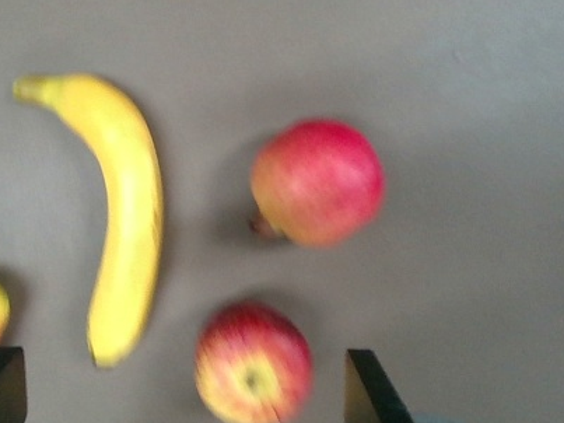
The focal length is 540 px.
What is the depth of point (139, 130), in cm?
33.3
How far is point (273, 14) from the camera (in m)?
0.364
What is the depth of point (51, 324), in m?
0.365
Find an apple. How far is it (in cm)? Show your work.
Location: (252, 369)
Edge pixels: (201, 334), (304, 402)
Size in the image = sqrt((304 - 201)^2 + (402 - 334)^2) = 123 px
True size ≈ 7.1 cm
Distance = focal length * true size / size in the image = 540 * 7.1 / 123 = 31.2 cm
